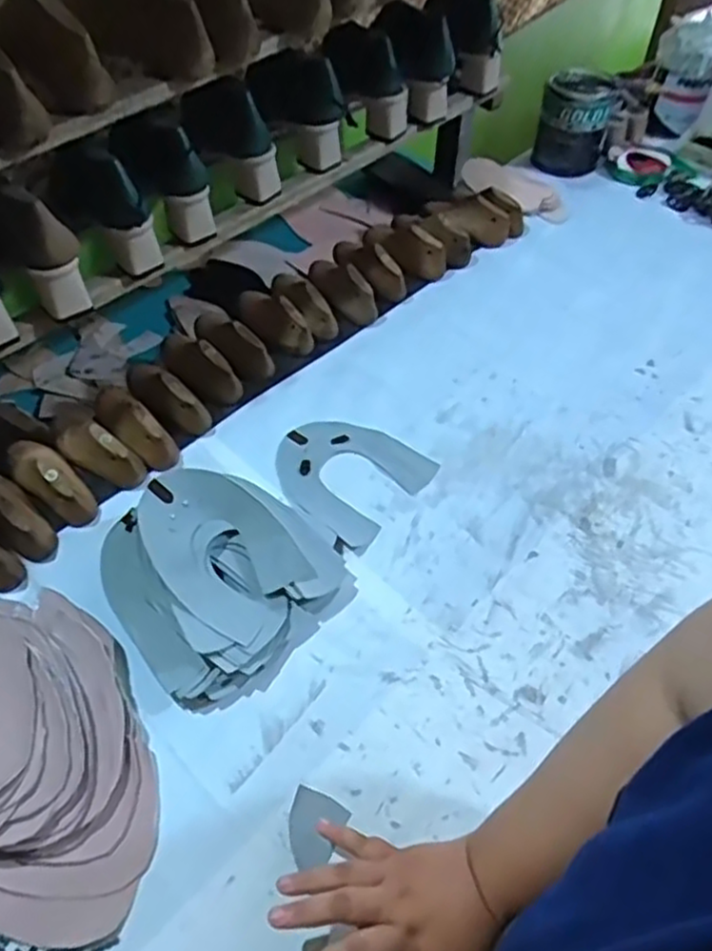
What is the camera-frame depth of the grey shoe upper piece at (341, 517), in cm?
79.1
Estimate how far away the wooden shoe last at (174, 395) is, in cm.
83.0
